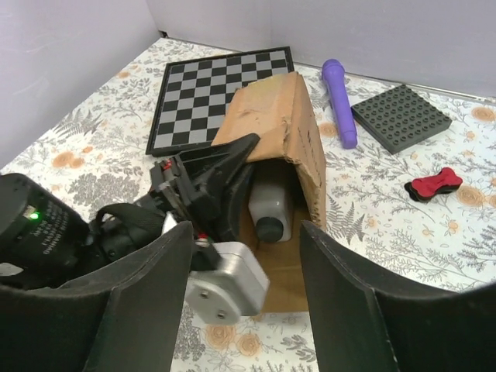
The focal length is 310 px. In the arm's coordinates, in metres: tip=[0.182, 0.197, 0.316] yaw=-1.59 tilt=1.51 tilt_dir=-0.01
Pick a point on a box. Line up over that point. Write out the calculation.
Box: at (273, 108)
Going straight down, the gripper lands at: (253, 255)
Error right in the image ≈ 0.014 m
Error up in the image ≈ 0.192 m
Image right, in the arm's axes = (cos(yaw), sin(yaw)) = (cos(-1.59), sin(-1.59)) = (-0.019, -1.000)
Image up, in the arm's axes = (-sin(yaw), cos(yaw)) = (1.000, -0.019)
Move = error right × image right + error up × image up = 0.014 × (-0.019, -1.000) + 0.192 × (1.000, -0.019) = (0.192, -0.018) m
New position = tip + move = (0.182, 0.197) + (0.192, -0.018) = (0.374, 0.179) m
Distance to move = √(0.192² + (-0.018)²) = 0.193 m
Lined up already (within 0.02 m)? 0.193 ≥ 0.02, so no
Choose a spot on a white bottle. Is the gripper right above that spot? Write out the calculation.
White bottle: at (271, 198)
Going straight down, the gripper lands at: (253, 255)
Error right in the image ≈ 0.005 m
Error up in the image ≈ 0.109 m
Image right, in the arm's axes = (cos(yaw), sin(yaw)) = (cos(-1.59), sin(-1.59)) = (-0.019, -1.000)
Image up, in the arm's axes = (-sin(yaw), cos(yaw)) = (1.000, -0.019)
Move = error right × image right + error up × image up = 0.005 × (-0.019, -1.000) + 0.109 × (1.000, -0.019) = (0.109, -0.007) m
New position = tip + move = (0.182, 0.197) + (0.109, -0.007) = (0.291, 0.190) m
Distance to move = √(0.109² + (-0.007)²) = 0.109 m
Lined up (within 0.02 m)? 0.109 ≥ 0.02, so no
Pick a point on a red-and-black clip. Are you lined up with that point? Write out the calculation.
Red-and-black clip: at (422, 189)
Going straight down, the gripper lands at: (253, 255)
Error right in the image ≈ 0.232 m
Error up in the image ≈ 0.208 m
Image right, in the arm's axes = (cos(yaw), sin(yaw)) = (cos(-1.59), sin(-1.59)) = (-0.019, -1.000)
Image up, in the arm's axes = (-sin(yaw), cos(yaw)) = (1.000, -0.019)
Move = error right × image right + error up × image up = 0.232 × (-0.019, -1.000) + 0.208 × (1.000, -0.019) = (0.204, -0.236) m
New position = tip + move = (0.182, 0.197) + (0.204, -0.236) = (0.386, -0.039) m
Distance to move = √(0.204² + (-0.236)²) = 0.312 m
Lined up (within 0.02 m)? 0.312 ≥ 0.02, so no
